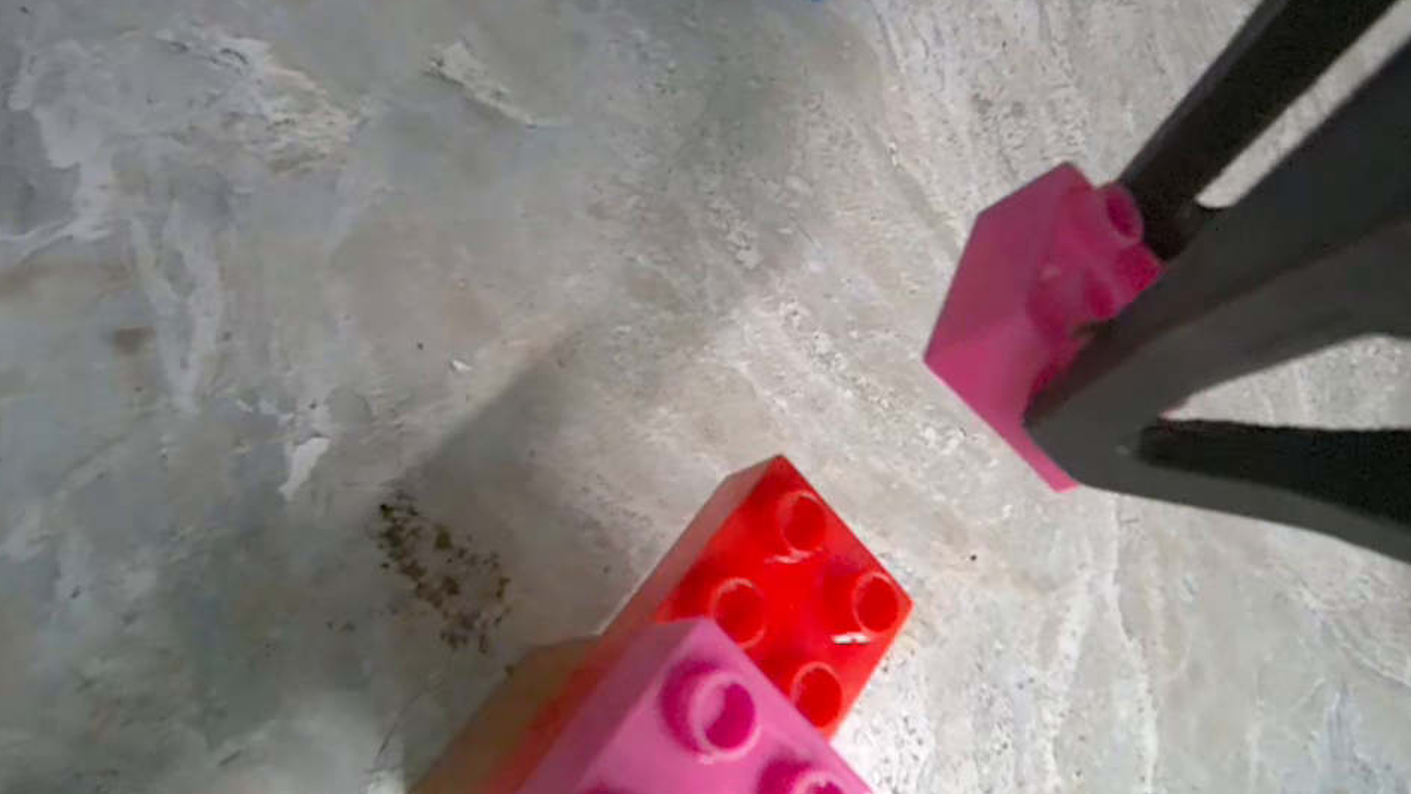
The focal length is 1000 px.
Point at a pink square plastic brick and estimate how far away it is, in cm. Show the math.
Pixel: (1053, 265)
Opposite edges: (994, 428), (1092, 185)
Size in pixels = √((1092 - 994)² + (428 - 185)²) = 262 px
Real size ≈ 3.5 cm
Distance from the camera = focal length × real size / size in pixels = 1000 × 3.5 / 262 = 13.4 cm
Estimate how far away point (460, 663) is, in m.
0.176
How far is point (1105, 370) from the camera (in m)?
0.118
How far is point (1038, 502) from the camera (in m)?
0.244
